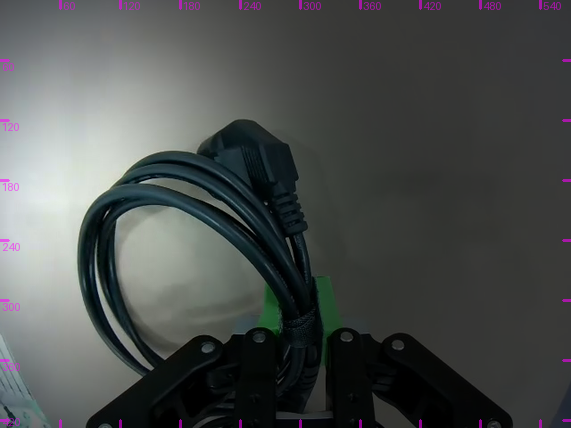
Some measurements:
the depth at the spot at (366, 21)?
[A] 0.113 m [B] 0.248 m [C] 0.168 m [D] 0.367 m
[C] 0.168 m
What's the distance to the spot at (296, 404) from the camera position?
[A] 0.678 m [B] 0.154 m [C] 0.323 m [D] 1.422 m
[B] 0.154 m
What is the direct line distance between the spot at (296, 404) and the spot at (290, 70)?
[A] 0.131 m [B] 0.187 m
[B] 0.187 m
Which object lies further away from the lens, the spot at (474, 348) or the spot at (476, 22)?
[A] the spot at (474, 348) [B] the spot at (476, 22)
[A] the spot at (474, 348)
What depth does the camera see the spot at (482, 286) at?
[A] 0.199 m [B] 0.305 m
[A] 0.199 m
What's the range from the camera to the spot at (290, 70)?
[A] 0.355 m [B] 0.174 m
[B] 0.174 m
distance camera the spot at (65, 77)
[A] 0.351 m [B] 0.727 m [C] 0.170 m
[C] 0.170 m
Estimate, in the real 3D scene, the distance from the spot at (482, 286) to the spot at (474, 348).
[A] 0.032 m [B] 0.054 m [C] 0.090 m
[B] 0.054 m
